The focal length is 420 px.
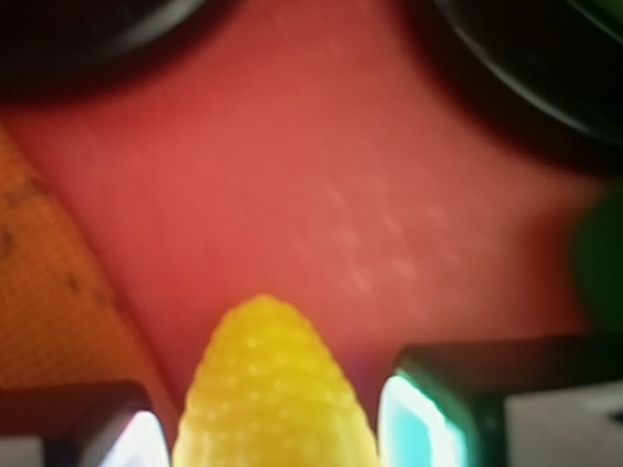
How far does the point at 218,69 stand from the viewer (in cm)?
9.2

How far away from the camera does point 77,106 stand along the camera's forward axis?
8.7cm

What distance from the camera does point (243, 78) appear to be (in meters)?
0.092

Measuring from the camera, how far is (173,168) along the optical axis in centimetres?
8.7

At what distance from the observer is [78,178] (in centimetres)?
8.5

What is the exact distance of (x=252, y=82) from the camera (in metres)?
0.092

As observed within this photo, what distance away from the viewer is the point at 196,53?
92 millimetres

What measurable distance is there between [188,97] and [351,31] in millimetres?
39

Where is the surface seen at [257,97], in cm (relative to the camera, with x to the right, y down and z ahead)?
(-1.1, -2.9, 9.2)

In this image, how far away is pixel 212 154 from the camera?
0.089m

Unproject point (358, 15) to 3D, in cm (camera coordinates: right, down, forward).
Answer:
(1.1, -4.9, 9.8)

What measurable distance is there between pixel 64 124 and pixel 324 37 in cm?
6.0

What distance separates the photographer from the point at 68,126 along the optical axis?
86mm

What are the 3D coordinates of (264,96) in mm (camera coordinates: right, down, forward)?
(-10, -30, 92)
